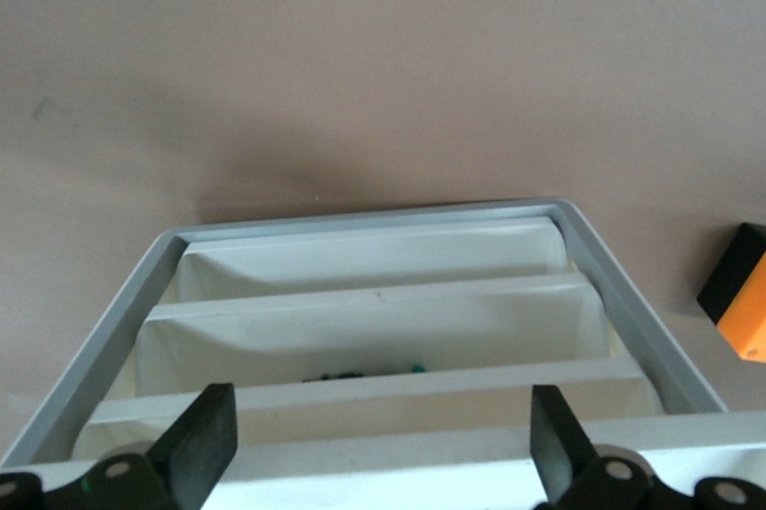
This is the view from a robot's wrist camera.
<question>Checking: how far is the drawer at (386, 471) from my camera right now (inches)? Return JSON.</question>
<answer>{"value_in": 6.1}</answer>
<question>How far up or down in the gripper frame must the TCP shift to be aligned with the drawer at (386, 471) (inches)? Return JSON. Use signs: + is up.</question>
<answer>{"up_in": -0.5}</answer>
